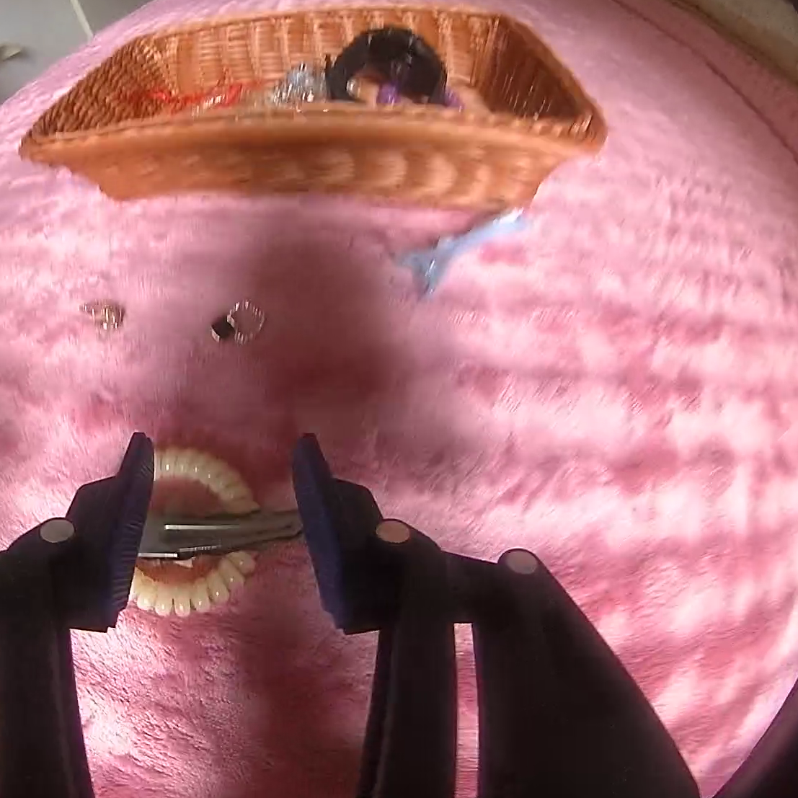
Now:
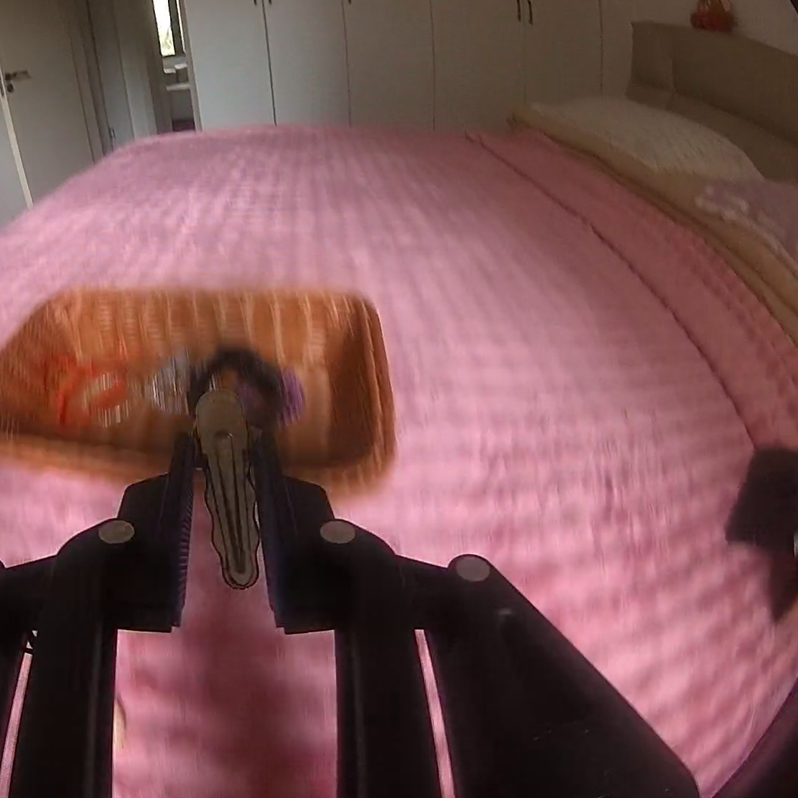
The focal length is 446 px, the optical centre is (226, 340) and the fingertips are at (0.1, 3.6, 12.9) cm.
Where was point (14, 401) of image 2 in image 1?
[99, 122]
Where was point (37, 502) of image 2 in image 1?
[128, 231]
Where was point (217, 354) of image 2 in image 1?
[356, 46]
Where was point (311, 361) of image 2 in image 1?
[454, 80]
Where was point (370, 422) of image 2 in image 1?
[558, 104]
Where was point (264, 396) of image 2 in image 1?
[411, 99]
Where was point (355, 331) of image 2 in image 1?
[507, 45]
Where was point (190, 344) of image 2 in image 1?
[312, 63]
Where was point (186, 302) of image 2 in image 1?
[304, 22]
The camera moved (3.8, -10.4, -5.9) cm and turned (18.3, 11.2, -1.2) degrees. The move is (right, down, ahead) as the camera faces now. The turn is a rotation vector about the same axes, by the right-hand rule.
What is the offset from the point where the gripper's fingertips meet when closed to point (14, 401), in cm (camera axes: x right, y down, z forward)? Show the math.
In image 1: (99, 122)
Lens distortion: too large to triangulate
Estimated depth ≈ 32.5 cm
Right of the camera ≈ -16.9 cm
Down from the camera ≈ 4.9 cm
From the fingertips = (right, down, depth) - fingertips = (-16.9, 4.9, 32.5) - (0.1, 3.6, 12.9) = (-17.0, 1.3, 19.6) cm
Between the fingers? no
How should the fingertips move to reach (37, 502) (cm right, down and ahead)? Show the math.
In image 1: (128, 231)
Lens distortion: too large to triangulate
Estimated depth ≈ 28.5 cm
Right of the camera ≈ -13.6 cm
Down from the camera ≈ 11.6 cm
From the fingertips = (right, down, depth) - fingertips = (-13.6, 11.6, 28.5) - (0.1, 3.6, 12.9) = (-13.7, 8.0, 15.6) cm
Between the fingers? no
